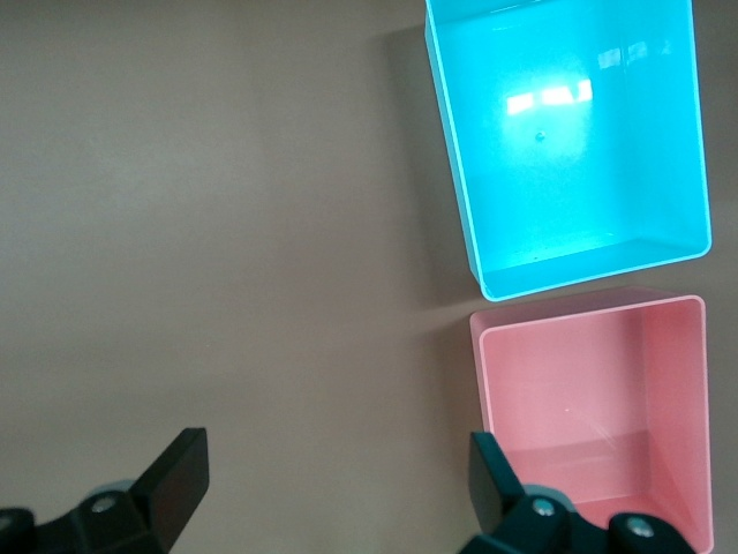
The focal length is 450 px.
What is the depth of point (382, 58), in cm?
51.7
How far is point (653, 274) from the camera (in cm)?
55.9
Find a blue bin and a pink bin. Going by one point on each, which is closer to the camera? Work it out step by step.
Blue bin: at (570, 97), depth ≈ 52.4 cm
Pink bin: at (593, 380), depth ≈ 58.7 cm
Comparison: 52.4 < 58.7
Answer: blue bin
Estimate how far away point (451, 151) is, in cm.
48.8
